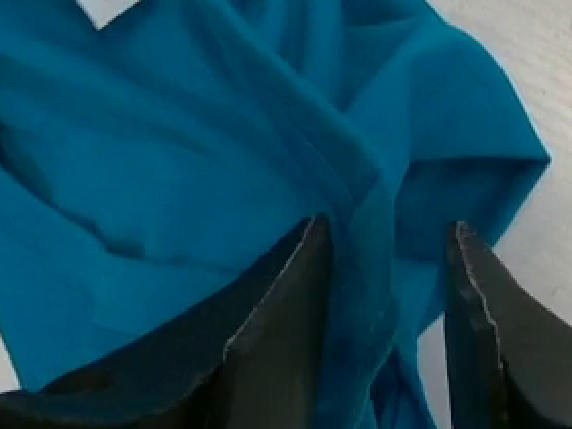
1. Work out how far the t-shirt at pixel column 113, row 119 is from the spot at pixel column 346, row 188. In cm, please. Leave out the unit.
6.0
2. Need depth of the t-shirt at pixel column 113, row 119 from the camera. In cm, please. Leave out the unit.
18.9
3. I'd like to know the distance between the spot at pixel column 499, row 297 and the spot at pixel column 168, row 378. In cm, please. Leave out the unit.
4.6
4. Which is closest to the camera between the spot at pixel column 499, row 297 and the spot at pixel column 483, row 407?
spot at pixel column 483, row 407
